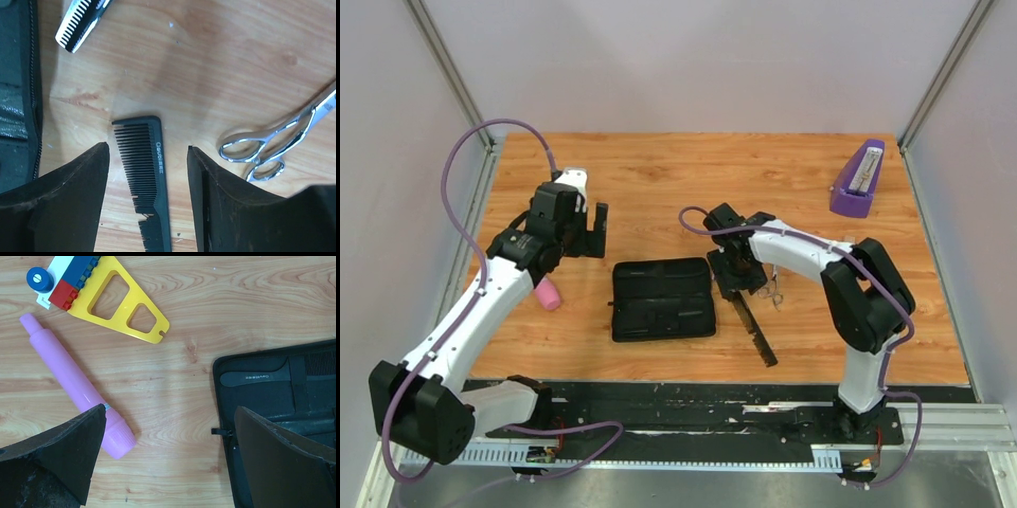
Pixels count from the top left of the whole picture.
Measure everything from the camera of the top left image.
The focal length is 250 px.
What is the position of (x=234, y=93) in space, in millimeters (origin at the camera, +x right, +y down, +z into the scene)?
(37, -18, 141)

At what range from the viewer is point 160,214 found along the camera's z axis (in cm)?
21.2

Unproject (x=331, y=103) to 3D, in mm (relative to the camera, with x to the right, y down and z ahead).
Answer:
(91, -13, 143)

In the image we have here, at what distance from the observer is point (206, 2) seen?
10.8cm

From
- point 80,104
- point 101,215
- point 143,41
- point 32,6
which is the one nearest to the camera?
point 32,6

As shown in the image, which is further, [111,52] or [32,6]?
[111,52]

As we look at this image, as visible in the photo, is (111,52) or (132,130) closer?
(111,52)

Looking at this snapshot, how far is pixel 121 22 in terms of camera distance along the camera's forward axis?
0.364ft

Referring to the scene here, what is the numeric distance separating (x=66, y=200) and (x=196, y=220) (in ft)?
0.214

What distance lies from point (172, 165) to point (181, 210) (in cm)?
5.8

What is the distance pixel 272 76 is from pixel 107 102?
9.1cm

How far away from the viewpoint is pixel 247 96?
14.3cm

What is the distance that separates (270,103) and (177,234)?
0.157 metres

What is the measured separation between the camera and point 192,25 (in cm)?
11.5

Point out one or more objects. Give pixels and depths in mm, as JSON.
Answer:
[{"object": "straight black comb", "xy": [145, 174], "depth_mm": 177}]

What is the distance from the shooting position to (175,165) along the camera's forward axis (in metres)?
0.177

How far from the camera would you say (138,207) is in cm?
20.6

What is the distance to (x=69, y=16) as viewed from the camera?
0.103 m
